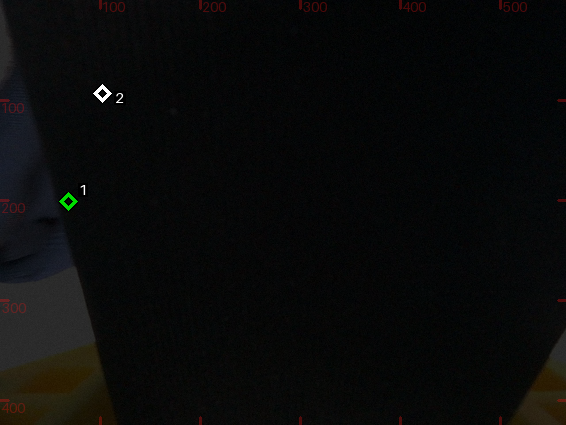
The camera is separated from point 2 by 0.047 meters.
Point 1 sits 0.051 meters from the camera.
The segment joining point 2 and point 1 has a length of 0.017 meters.
